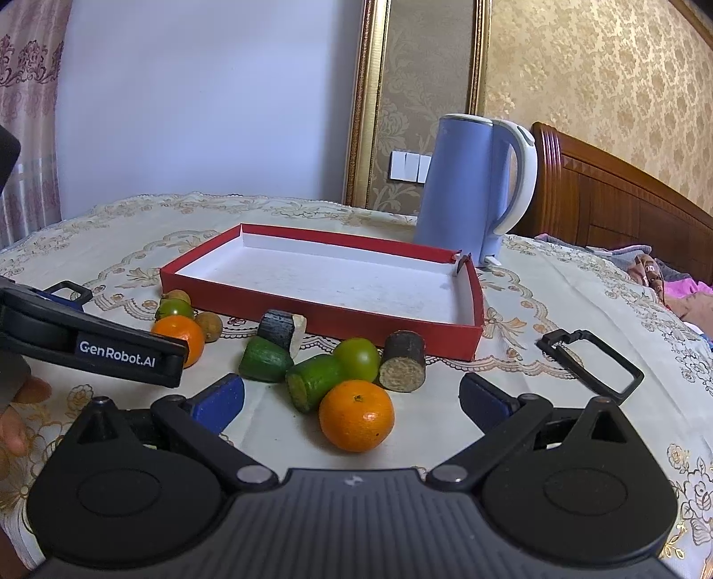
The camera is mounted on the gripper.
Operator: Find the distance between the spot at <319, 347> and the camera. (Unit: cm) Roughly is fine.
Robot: 28
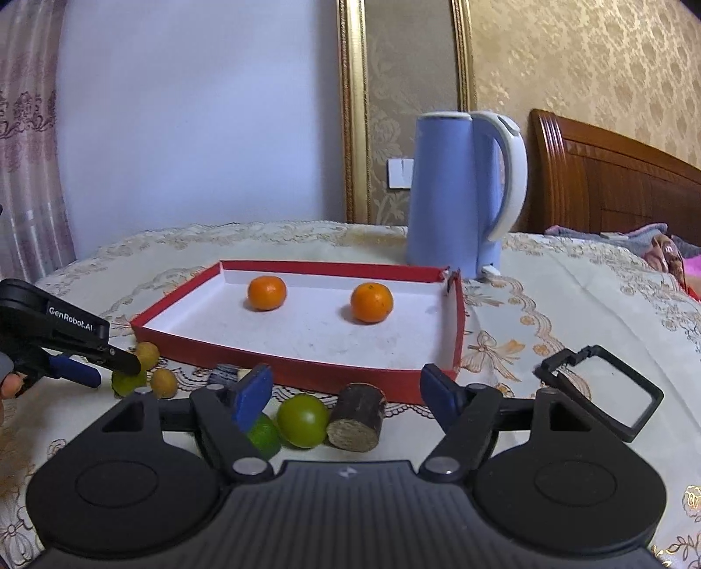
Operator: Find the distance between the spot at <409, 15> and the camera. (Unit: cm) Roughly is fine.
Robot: 73
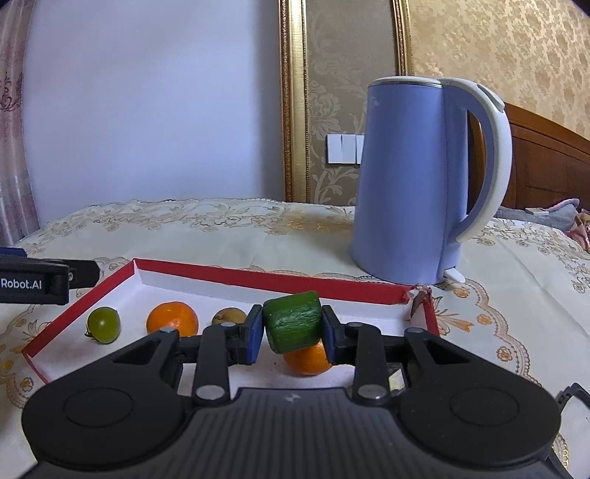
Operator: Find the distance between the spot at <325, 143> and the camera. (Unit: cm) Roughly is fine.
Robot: 79
